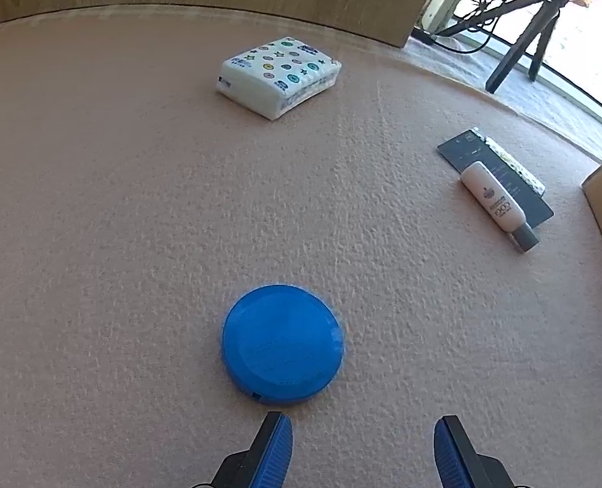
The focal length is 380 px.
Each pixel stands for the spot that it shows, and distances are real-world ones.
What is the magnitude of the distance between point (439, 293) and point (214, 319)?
0.12m

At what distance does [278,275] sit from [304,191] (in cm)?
5.7

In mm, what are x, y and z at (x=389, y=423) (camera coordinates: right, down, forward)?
(37, 77, 147)

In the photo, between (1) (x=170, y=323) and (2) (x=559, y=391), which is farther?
(2) (x=559, y=391)

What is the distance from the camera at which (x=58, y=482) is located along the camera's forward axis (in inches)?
4.11

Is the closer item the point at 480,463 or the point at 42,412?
the point at 480,463

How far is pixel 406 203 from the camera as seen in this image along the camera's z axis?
0.23 meters

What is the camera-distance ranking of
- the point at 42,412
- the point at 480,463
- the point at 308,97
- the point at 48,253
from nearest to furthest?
the point at 480,463 → the point at 42,412 → the point at 48,253 → the point at 308,97

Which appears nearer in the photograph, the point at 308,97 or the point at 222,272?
the point at 222,272

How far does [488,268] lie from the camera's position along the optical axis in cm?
21.4

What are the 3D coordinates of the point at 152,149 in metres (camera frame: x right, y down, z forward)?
(-0.088, -0.058, 0.208)

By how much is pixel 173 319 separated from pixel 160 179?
8.2 centimetres

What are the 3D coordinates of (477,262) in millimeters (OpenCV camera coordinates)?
(107, 9, 215)

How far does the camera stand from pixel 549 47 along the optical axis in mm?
481

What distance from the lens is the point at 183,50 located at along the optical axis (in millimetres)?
279

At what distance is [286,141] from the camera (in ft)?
0.77

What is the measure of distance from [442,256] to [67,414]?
0.681 feet

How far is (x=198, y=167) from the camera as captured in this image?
0.678 ft

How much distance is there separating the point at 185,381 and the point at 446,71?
1.327 feet

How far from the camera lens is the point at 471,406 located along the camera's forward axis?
159mm

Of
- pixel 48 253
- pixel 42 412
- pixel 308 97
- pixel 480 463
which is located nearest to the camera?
pixel 480 463

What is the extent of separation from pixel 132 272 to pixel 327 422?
109mm

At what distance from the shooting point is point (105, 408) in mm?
127
